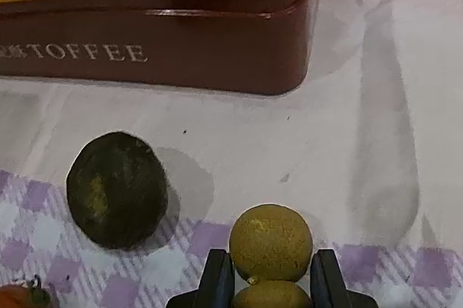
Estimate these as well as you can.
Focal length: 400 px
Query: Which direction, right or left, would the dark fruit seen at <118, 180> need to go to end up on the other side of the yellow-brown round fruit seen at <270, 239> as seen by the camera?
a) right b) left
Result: a
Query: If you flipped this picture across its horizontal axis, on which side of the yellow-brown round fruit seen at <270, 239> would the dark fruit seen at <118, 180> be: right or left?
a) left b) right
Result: a
